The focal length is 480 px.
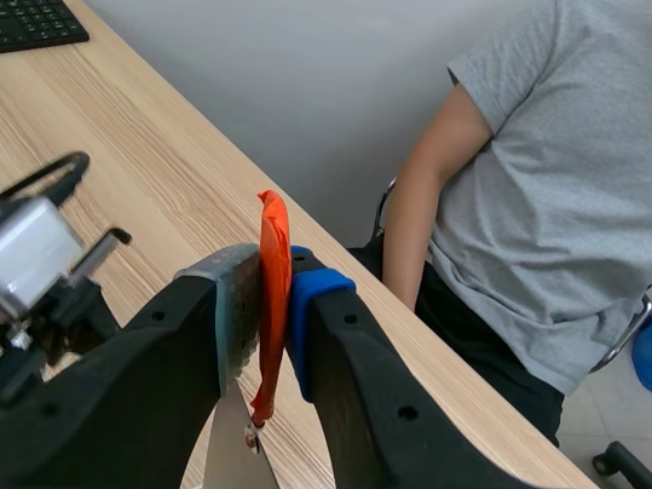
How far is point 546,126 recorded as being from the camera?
2.272ft

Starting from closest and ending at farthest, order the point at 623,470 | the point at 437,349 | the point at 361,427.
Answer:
the point at 361,427
the point at 437,349
the point at 623,470

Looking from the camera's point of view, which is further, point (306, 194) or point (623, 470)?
point (623, 470)

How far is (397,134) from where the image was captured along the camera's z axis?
3.322 feet

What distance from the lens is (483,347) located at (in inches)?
29.10

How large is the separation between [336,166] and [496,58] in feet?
1.42

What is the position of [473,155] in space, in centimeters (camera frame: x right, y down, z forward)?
(24.3, -14.7, 79.1)

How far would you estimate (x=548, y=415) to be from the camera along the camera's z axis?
0.72 metres

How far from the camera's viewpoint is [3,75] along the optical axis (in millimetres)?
597

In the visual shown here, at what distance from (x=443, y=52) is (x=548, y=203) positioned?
0.36 meters

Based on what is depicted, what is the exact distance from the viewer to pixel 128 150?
22.75 inches

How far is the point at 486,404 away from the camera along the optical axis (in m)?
0.50

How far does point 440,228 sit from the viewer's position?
79.9cm

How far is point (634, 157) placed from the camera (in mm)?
660

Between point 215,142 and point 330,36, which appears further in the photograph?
point 330,36

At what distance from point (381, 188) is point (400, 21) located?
0.40m

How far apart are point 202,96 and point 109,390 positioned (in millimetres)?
940

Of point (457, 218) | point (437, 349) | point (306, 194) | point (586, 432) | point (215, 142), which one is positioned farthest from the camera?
point (586, 432)

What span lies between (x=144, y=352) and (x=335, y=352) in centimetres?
3.2

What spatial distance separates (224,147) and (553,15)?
1.671 ft

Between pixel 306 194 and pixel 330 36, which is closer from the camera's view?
pixel 330 36

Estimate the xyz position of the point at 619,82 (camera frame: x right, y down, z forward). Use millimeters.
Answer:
(403, -222, 656)

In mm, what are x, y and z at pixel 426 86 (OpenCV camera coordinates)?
(194, -306, 925)
